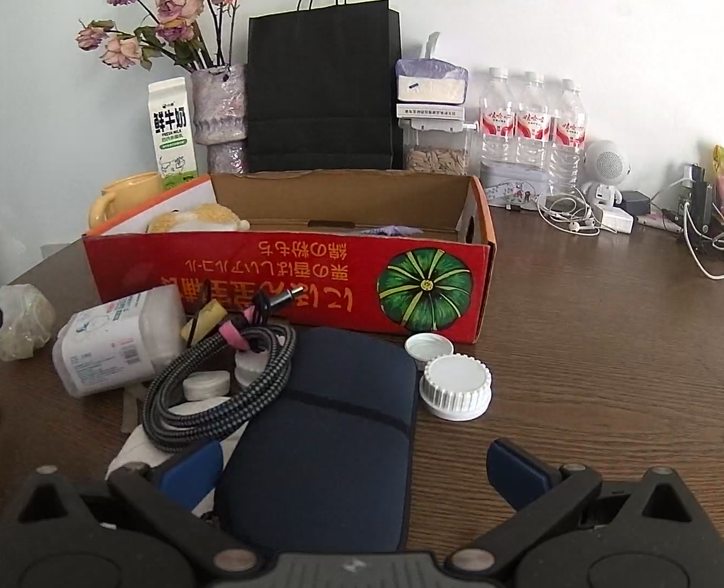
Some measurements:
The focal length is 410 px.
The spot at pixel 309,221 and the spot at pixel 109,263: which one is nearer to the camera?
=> spot at pixel 109,263
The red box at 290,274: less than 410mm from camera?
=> yes
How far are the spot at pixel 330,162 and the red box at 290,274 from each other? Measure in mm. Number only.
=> 435
